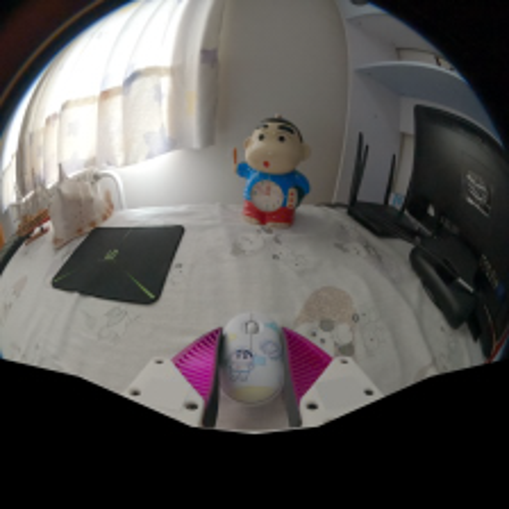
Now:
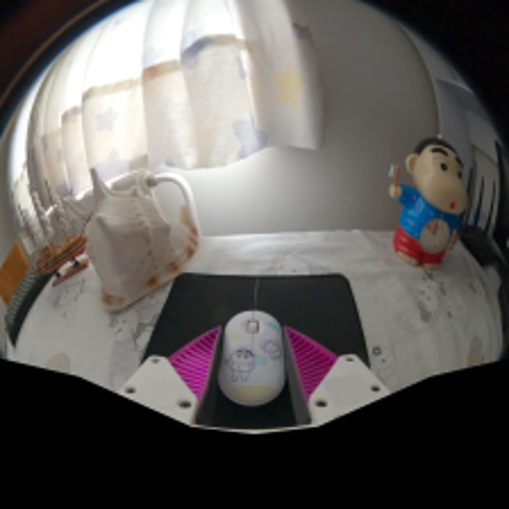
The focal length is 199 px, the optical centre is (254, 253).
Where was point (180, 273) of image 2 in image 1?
[94, 227]
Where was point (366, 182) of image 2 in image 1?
hidden
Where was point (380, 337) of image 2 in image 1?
[185, 259]
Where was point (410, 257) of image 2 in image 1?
[251, 218]
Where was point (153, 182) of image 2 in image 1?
[98, 177]
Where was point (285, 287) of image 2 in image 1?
[143, 232]
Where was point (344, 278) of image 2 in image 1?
[182, 227]
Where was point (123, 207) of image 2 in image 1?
[71, 186]
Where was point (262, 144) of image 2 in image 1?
[170, 147]
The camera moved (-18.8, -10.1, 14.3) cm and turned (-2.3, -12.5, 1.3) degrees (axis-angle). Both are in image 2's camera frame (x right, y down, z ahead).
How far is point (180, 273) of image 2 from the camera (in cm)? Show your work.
In image 1: (94, 227)
Lens distortion: too large to triangulate
Depth ≈ 29.2 cm
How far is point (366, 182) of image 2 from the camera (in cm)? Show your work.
In image 1: hidden, so can't triangulate
Depth ≈ 51.6 cm
